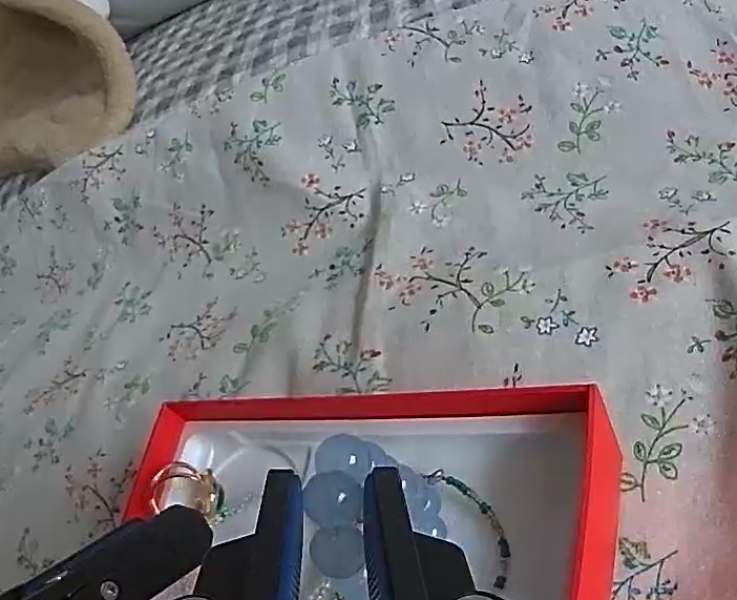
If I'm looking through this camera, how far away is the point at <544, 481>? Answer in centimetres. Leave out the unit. 18.5
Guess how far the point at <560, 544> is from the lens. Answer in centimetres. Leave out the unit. 17.2
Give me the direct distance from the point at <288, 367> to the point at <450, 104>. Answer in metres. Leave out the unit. 0.185
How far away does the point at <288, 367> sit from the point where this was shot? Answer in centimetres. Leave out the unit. 31.6
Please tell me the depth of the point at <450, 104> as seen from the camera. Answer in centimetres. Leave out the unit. 37.7
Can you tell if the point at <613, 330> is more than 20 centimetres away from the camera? Yes.
